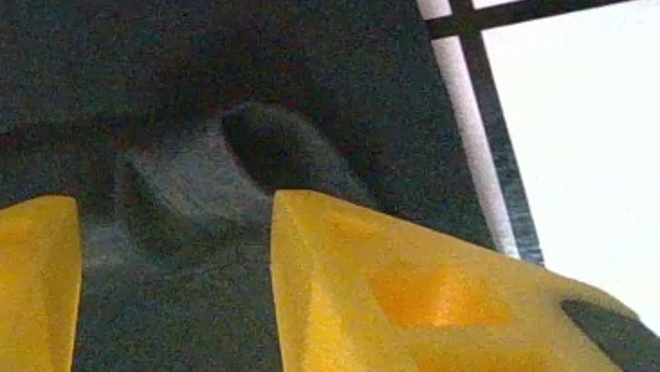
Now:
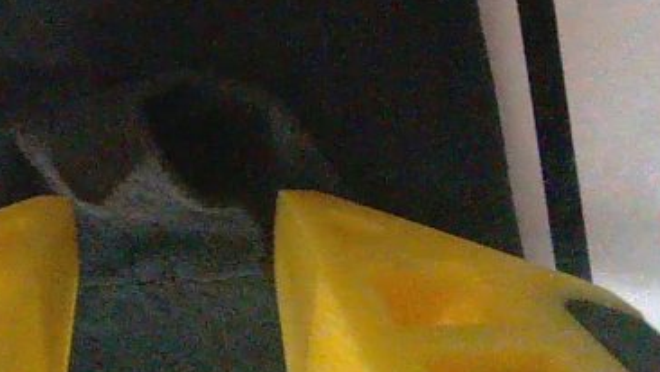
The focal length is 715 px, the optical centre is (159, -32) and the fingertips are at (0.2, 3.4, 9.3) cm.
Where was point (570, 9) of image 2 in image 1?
[497, 48]
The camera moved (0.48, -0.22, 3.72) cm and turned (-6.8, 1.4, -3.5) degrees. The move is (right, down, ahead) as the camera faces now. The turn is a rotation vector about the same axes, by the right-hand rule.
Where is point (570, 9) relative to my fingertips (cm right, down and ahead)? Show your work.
In image 1: (497, 48)
Lens distortion: small
Corrected for the turn = (497, 48) rotated by (6.8, -1.4, 3.5) degrees = (471, -18)
Parallax in x = 471 − 570 = -99 px
Pixels from centre = 471 − 159 = 312 px
Depth = (focal length × move right − pixels from centre × move ahead) / parallax = (715 × 0.48 − 312 × 3.72) / (-99) = (343.2 − 1160.64) / (-99) = -817.44 / (-99) = 8.3 cm
Right of the camera = (x − centre x) × depth / focal length = (570 − 159) × 8.3 / 715 = 4.8 cm
Down from the camera = (y − centre y) × depth / focal length = (9 − (-32)) × 8.3 / 715 = 0.5 cm
From the fingertips = (right, down, depth) − fingertips = (4.8, 0.5, 8.3) − (0.2, 3.4, 9.3) = (4.6, -2.9, -1.0) cm
Is that point where the fingertips would close? no
